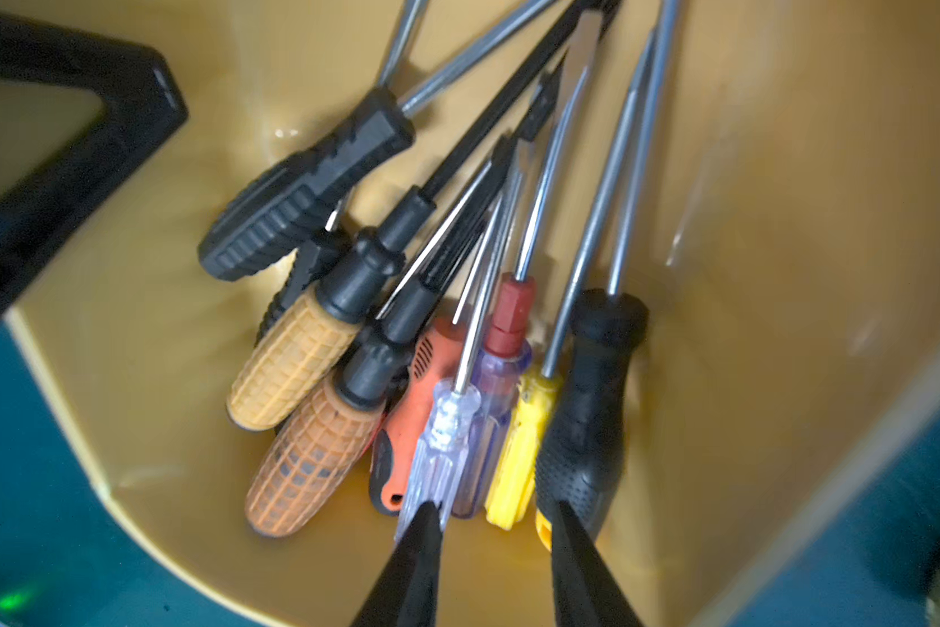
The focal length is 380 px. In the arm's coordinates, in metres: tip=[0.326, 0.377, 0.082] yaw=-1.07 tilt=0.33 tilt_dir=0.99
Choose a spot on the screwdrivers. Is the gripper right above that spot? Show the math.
Screwdrivers: pixel (472, 375)
Going straight down, the gripper lands at: (504, 452)
Gap right in the picture ~ -0.011 m
Gap up in the picture ~ 0.029 m
Picture right, in the arm's axes = (cos(yaw), sin(yaw)) = (cos(-1.07), sin(-1.07)) = (0.480, -0.877)
Picture up, in the arm's axes = (-sin(yaw), cos(yaw)) = (0.877, 0.480)
Move = gap right * picture right + gap up * picture up = -0.011 * (0.480, -0.877) + 0.029 * (0.877, 0.480) = (0.020, 0.024) m
Target = tip + move = (0.326, 0.377) + (0.020, 0.024) = (0.346, 0.401) m
Length of the move = sqrt(0.020**2 + 0.024**2) = 0.031 m
Lined up (within 0.02 m)? 0.031 >= 0.02, so no
